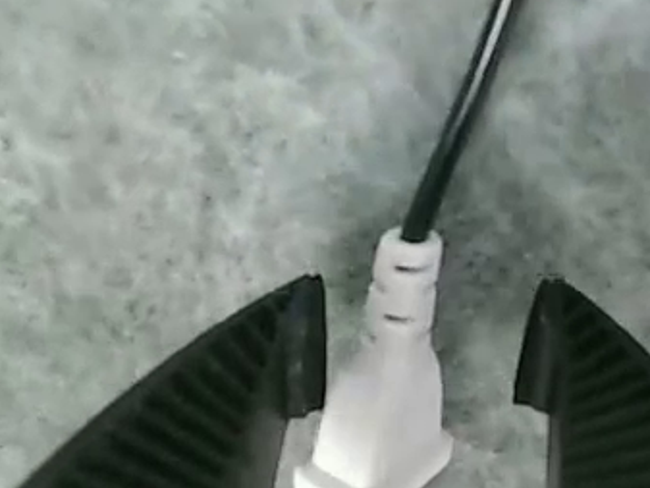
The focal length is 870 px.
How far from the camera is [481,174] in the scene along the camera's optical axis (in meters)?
0.12

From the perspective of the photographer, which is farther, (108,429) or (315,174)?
(315,174)

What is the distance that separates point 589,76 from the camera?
0.11 meters

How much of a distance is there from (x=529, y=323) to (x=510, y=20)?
41 mm

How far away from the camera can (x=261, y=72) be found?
0.364 feet

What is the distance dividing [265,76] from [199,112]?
0.01m

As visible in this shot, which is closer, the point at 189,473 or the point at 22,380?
the point at 189,473

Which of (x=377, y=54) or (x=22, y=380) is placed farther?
(x=22, y=380)

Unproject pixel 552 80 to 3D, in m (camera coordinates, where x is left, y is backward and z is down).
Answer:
(-0.029, -0.108, -0.021)

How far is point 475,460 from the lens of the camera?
0.14 metres

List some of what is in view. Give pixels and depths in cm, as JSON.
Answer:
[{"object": "white two-prong plug", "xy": [380, 409], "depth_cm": 12.1}]

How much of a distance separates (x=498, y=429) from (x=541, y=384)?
0.03 m

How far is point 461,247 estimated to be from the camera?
12.2 centimetres

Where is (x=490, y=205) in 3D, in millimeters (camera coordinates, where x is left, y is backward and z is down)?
(-23, -118, -5)

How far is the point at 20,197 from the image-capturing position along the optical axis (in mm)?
125

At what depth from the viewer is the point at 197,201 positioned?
0.12 meters

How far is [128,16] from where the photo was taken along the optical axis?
10.9 centimetres
